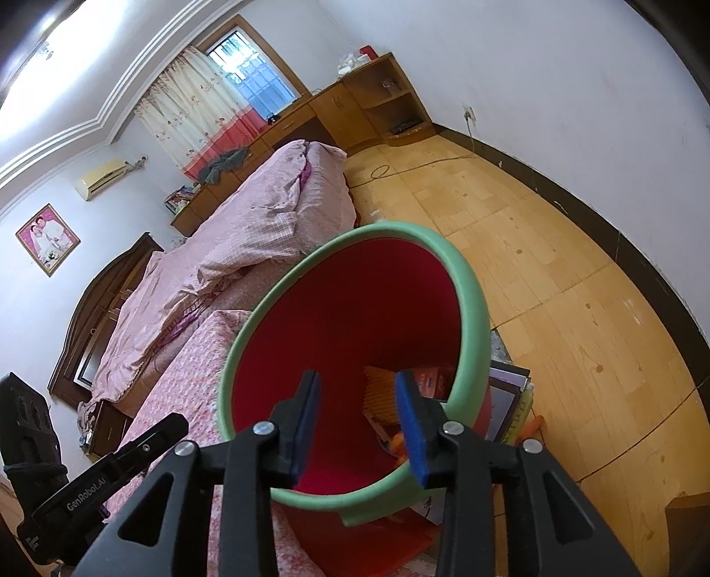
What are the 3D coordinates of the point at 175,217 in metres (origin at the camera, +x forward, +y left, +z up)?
(2.843, 2.358, 1.192)

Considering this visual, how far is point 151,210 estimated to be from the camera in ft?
8.57

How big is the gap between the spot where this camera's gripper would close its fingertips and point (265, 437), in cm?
6.4

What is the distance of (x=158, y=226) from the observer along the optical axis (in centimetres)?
266.4

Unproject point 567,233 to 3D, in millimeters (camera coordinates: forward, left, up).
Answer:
(733, -759, 272)

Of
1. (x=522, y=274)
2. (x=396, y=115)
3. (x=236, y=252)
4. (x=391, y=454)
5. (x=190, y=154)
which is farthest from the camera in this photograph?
(x=190, y=154)

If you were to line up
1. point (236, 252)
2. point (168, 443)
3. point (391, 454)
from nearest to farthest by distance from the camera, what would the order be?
point (168, 443) → point (391, 454) → point (236, 252)

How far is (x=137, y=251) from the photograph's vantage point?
7.253ft

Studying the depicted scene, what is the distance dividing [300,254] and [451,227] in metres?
0.72

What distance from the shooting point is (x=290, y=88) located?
2.37 m

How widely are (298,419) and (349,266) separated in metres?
0.22

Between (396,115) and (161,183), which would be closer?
(396,115)

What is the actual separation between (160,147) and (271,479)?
161.76 inches

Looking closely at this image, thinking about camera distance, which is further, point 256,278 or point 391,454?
point 256,278

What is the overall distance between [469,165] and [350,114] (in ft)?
5.06

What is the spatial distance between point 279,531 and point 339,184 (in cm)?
160.9

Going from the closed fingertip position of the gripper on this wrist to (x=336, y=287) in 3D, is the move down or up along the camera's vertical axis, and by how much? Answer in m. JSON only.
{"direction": "up", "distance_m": 0.060}

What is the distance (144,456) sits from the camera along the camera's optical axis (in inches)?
4.88

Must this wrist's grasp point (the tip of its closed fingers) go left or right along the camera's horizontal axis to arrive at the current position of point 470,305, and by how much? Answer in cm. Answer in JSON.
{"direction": "right", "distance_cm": 6.3}

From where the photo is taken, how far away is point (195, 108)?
213.7 centimetres

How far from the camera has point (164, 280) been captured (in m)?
1.65

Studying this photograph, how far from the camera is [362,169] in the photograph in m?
2.13

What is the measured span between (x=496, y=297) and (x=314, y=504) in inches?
32.17

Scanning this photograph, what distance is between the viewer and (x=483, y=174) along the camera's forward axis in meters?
1.20

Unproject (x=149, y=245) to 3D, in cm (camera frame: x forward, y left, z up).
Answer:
(238.8, 235.0, 72.2)

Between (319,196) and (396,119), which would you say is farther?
(396,119)

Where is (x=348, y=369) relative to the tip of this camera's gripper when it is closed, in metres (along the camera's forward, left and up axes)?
(0.246, 0.012, -0.049)
